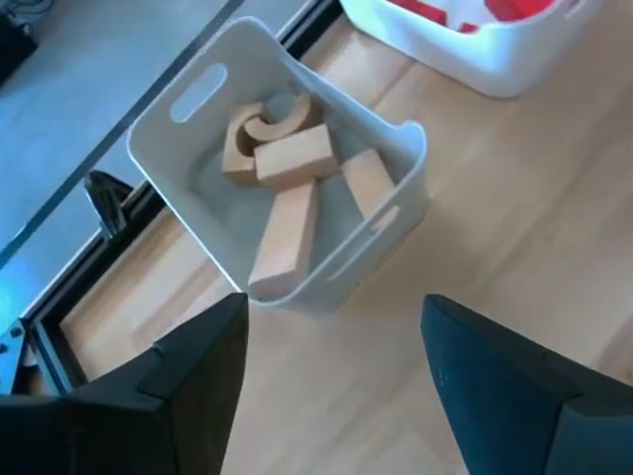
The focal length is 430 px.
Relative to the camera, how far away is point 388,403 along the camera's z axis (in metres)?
0.274

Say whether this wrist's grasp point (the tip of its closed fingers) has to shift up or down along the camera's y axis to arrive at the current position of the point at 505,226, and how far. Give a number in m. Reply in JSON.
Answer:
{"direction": "up", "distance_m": 0.028}

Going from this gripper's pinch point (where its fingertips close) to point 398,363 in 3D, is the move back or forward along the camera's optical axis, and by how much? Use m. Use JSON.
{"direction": "forward", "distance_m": 0.170}

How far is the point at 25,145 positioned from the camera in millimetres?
2182

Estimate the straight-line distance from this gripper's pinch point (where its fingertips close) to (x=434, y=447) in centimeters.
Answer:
19.3

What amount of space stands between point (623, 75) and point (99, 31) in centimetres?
262.0

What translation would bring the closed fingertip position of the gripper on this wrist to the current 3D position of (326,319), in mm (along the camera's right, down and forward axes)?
(0, 39, 197)

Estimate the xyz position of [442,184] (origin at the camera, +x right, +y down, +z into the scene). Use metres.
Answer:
(0.090, -0.038, 0.310)

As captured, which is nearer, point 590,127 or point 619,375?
point 619,375

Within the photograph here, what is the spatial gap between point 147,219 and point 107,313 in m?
0.091

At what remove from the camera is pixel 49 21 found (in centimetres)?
250.0

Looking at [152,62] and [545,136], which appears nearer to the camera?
[545,136]

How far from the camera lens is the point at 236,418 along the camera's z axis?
30.5cm

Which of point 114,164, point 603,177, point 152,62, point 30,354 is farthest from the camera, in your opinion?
point 152,62

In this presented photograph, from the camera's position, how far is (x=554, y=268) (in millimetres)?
267

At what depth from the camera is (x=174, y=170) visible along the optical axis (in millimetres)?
361

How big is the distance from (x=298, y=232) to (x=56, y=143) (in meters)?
2.288

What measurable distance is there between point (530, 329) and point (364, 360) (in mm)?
105

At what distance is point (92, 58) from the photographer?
7.253ft

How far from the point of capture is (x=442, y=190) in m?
0.309

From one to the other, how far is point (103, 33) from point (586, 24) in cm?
255.0

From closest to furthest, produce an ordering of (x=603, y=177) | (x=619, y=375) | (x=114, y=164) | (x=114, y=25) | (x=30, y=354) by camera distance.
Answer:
(x=619, y=375) → (x=603, y=177) → (x=30, y=354) → (x=114, y=164) → (x=114, y=25)

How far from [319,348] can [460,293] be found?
4.06 inches

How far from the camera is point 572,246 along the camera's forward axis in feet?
0.878

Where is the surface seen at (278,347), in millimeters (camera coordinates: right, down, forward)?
(-28, 81, 312)

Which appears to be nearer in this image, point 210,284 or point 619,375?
point 619,375

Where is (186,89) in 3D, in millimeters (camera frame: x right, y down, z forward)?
(-102, -117, 333)
